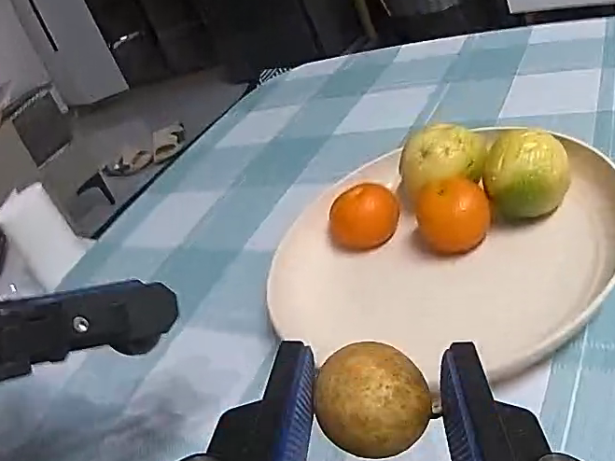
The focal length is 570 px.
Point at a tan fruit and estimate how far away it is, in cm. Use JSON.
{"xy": [372, 398], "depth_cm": 11.2}
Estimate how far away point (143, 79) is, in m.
2.73
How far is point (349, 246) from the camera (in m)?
0.34
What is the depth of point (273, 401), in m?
0.10
